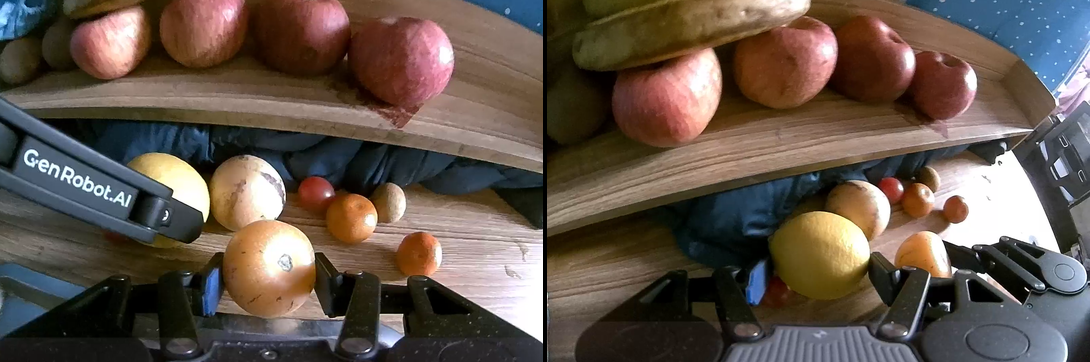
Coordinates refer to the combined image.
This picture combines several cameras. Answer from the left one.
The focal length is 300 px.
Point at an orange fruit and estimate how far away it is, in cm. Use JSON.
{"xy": [269, 269], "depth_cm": 11.9}
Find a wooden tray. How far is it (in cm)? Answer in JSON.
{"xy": [485, 80], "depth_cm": 20.8}
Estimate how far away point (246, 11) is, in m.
0.176
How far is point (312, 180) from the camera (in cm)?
19.9
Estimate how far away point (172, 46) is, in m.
0.178
